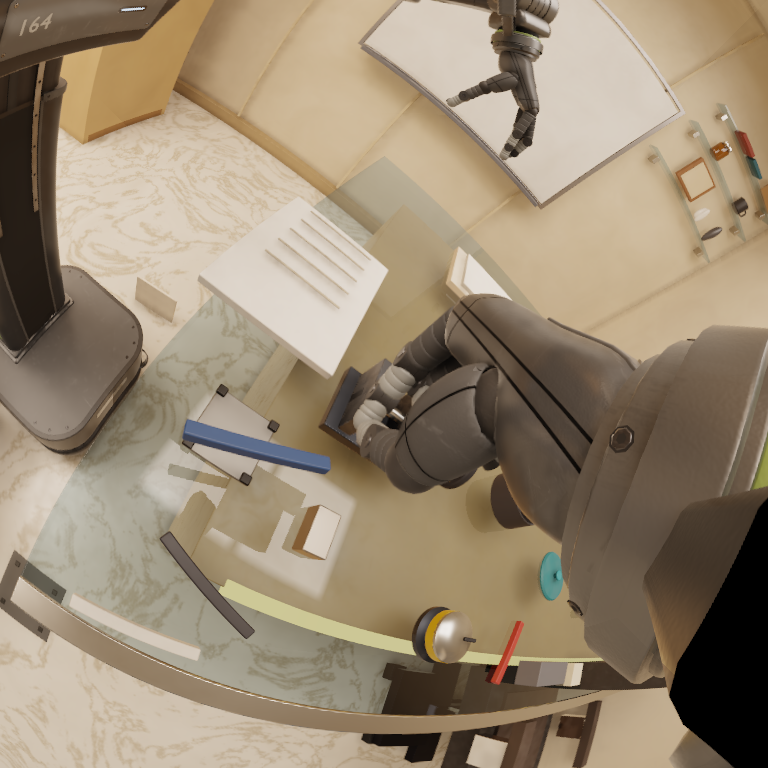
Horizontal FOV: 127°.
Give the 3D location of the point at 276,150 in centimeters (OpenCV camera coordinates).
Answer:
(-68.9, -149.7, 179.1)

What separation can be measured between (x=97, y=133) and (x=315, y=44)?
4.227 feet

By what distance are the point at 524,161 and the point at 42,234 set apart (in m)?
1.99

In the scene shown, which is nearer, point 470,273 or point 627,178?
point 470,273

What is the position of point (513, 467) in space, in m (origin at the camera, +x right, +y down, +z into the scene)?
(0.026, 0.017, 0.065)

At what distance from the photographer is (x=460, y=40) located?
3.477 ft

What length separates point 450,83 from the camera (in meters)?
1.26

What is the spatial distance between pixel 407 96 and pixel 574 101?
892 mm

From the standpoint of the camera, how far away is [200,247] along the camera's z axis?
1.28 m

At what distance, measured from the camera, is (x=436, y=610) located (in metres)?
0.40

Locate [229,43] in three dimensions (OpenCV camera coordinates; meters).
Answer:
(-0.971, -2.141, 1.251)

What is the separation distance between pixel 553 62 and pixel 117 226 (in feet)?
7.00

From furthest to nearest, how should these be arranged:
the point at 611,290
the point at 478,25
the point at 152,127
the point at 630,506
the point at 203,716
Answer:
the point at 611,290 > the point at 152,127 > the point at 478,25 > the point at 203,716 > the point at 630,506

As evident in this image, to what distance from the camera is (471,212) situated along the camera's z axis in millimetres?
1874

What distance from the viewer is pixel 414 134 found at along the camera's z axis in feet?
5.24

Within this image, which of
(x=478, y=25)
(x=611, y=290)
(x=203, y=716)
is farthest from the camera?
(x=611, y=290)

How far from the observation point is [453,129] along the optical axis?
1520 mm

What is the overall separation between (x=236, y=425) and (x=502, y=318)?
1.080 ft

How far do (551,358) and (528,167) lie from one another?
1.98m

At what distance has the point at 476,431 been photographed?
7.7 cm

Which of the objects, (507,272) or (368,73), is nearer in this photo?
(368,73)

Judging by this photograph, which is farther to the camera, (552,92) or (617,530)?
(552,92)

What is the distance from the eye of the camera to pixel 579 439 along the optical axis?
0.05 meters
